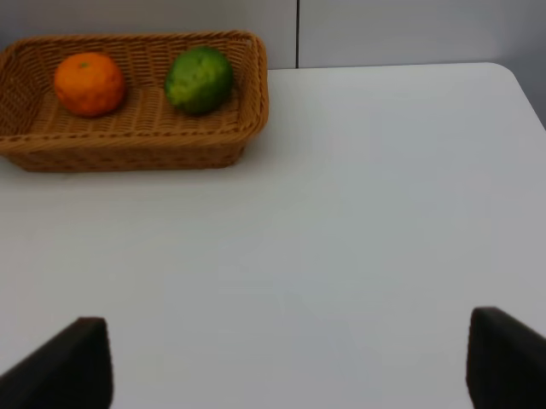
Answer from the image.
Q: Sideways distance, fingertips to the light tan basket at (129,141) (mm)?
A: left: 136 millimetres
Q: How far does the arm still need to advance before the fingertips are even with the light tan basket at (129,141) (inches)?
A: 14.6 inches
